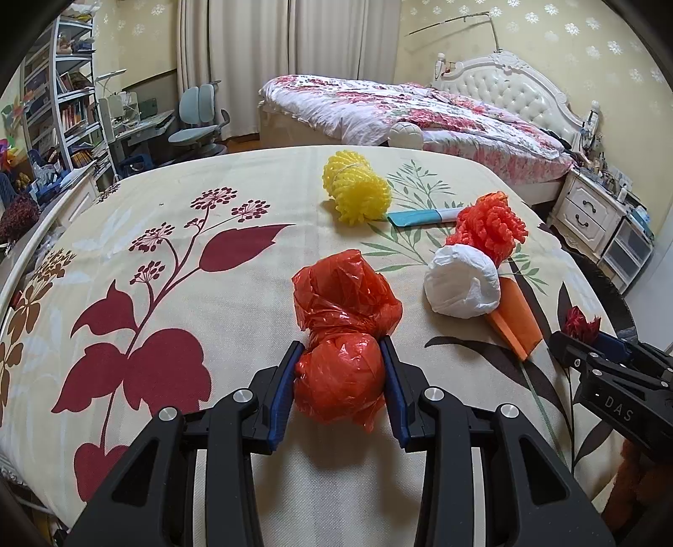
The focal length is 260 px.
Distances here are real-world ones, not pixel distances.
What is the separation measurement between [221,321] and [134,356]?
0.227 ft

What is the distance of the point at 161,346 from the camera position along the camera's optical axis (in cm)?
13.4

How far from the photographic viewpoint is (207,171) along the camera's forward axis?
32.2cm

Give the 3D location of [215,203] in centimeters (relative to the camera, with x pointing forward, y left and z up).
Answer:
(25.2, 13.5, 8.8)

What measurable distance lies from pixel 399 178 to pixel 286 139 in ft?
4.458

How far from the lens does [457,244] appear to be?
0.144m

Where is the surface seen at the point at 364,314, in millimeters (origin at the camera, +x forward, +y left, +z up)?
(109, -11, -13)

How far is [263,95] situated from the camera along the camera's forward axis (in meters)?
1.488

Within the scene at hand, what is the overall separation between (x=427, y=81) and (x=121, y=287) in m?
3.411

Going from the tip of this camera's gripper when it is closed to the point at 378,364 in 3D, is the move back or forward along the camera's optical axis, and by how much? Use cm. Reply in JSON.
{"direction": "back", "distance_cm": 3.7}

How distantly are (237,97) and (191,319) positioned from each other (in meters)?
2.804

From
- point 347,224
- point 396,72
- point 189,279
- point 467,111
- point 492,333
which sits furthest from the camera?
point 396,72

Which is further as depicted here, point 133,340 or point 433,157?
point 433,157

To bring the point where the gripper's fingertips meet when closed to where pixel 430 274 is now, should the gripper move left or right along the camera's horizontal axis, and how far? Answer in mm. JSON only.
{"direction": "right", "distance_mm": 56}

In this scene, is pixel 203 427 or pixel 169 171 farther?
pixel 169 171

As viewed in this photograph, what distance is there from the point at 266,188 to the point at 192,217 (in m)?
0.090

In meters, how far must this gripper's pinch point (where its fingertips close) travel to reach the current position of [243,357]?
0.054

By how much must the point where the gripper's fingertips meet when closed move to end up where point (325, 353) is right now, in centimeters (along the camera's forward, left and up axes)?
(-3.5, 0.5, 0.8)

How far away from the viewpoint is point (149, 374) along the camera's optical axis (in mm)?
120

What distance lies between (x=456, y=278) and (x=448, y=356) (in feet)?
0.152

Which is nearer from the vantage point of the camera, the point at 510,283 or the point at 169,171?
the point at 510,283

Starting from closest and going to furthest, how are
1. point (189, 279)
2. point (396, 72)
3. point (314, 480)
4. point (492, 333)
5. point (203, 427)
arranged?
point (203, 427) → point (314, 480) → point (492, 333) → point (189, 279) → point (396, 72)

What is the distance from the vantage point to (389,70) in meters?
2.356

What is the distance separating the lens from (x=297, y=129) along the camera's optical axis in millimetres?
1031

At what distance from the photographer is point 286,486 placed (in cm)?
8.9

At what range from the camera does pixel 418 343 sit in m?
0.145

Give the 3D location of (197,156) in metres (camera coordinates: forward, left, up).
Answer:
(1.897, 1.286, 1.148)
